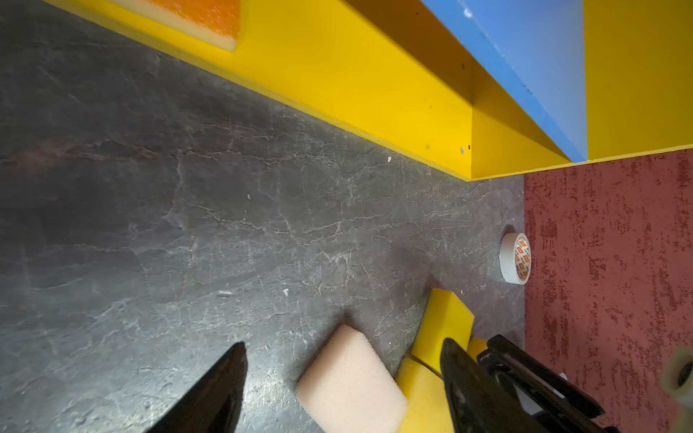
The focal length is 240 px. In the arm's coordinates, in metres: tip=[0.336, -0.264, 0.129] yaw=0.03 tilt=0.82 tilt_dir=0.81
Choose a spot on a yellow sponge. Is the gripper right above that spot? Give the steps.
Yellow sponge: at (448, 318)
Going straight down, the gripper lands at: (247, 296)
Gap right in the image ≈ 0.233 m
Gap up in the image ≈ -0.052 m
Image right, in the arm's axes = (cos(yaw), sin(yaw)) = (cos(0.03), sin(0.03)) = (1.000, 0.030)
Image up, in the arm's axes = (-sin(yaw), cos(yaw)) = (-0.030, 1.000)
Move = gap right × image right + gap up × image up = 0.233 × (1.000, 0.030) + (-0.052) × (-0.030, 1.000) = (0.235, -0.045) m
Target = tip + move = (0.336, -0.264) + (0.235, -0.045) = (0.571, -0.309) m
Distance to move = √(0.235² + (-0.045)²) = 0.239 m
Lined up (within 0.02 m)? 0.239 ≥ 0.02, so no
